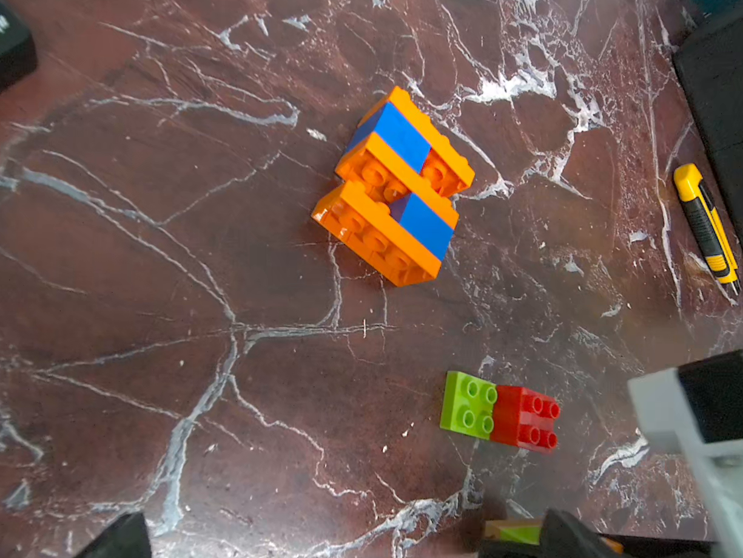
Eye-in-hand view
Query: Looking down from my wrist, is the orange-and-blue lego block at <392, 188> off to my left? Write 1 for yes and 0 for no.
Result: 0
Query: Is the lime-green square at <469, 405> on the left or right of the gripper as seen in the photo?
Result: Right.
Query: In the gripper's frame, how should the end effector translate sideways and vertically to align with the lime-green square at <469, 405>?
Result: Right: 7.4 centimeters / down: 7.1 centimeters.
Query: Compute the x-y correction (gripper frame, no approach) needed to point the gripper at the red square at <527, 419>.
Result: Right: 10.7 centimeters / down: 7.6 centimeters.
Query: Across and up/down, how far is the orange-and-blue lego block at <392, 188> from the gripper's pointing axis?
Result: Right: 2.6 centimeters / up: 4.0 centimeters.
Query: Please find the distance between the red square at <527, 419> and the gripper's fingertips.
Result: 17.5 centimeters.
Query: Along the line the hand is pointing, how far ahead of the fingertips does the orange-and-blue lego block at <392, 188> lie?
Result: 15.0 centimeters.
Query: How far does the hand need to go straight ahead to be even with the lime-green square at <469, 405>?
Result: 12.3 centimeters.
